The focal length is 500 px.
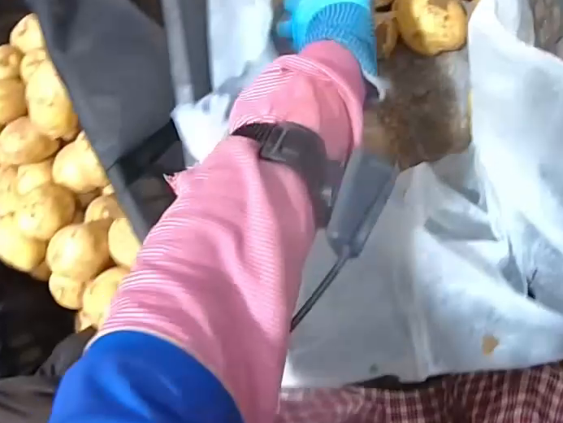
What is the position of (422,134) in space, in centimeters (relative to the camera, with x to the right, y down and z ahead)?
(17.0, -9.3, 58.6)

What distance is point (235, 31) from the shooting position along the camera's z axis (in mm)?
432

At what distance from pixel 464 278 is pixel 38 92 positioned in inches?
19.34

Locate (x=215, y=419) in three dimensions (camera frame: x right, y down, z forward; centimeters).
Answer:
(-2.9, 8.8, 19.9)

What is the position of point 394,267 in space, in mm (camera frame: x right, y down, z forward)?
(94, 47, 409)

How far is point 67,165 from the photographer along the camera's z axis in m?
0.586

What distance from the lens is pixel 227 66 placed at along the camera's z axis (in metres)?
0.423

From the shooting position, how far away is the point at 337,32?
0.389 meters

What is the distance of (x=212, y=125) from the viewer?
387 millimetres

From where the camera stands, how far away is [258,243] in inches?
10.51

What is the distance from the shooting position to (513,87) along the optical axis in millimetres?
350

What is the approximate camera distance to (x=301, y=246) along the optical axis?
0.282m

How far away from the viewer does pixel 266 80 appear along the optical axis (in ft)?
1.148
